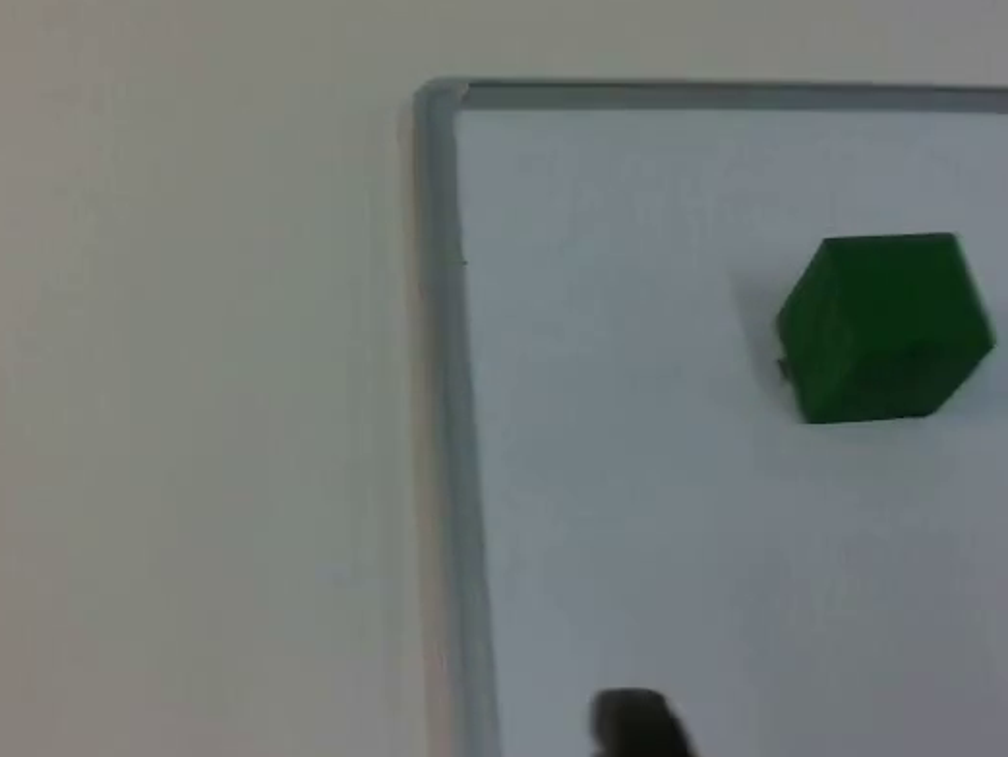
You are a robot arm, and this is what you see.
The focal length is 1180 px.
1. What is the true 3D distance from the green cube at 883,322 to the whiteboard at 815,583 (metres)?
0.092 m
